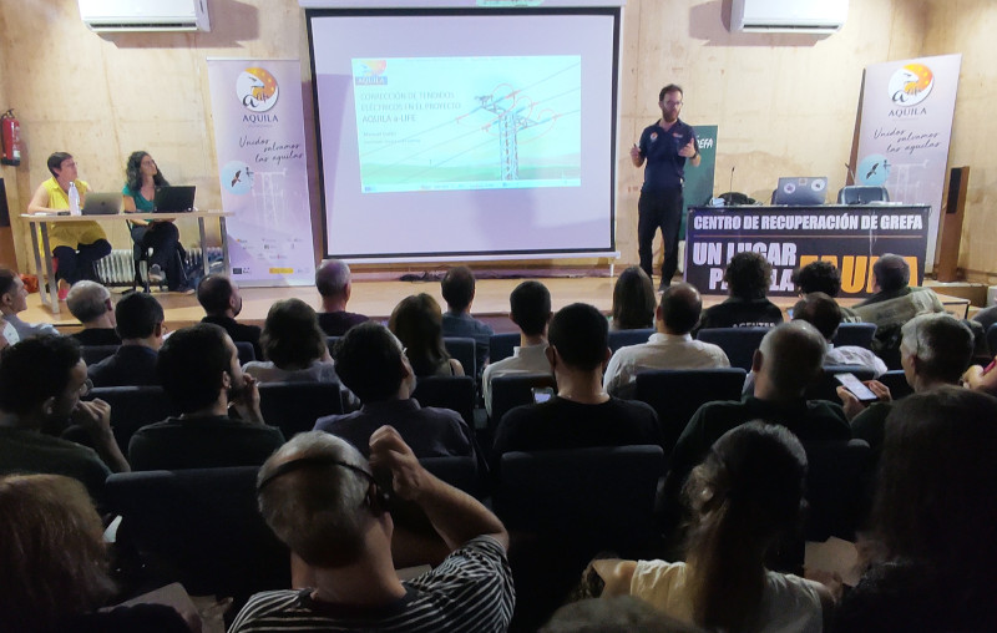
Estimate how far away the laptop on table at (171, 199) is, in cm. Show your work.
Opposite edges: (153, 199), (195, 199)
True size ~ 34.9 cm
Apparent size = 195 - 153 = 42 px
Focal length ~ 630 px
Depth = focal length * true size / apparent size = 630 * 34.9 / 42 = 523.5 cm
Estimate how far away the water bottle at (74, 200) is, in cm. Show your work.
Opposite edges: (72, 181), (75, 215)
True size ~ 27.3 cm
Apparent size = sqrt((75 - 72)**2 + (215 - 181)**2) = 34 px
Depth = focal length * true size / apparent size = 630 * 27.3 / 34 = 505.9 cm
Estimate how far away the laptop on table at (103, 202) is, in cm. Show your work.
Opposite edges: (82, 204), (121, 204)
True size ~ 31.0 cm
Apparent size = 121 - 82 = 39 px
Depth = focal length * true size / apparent size = 630 * 31.0 / 39 = 500.8 cm
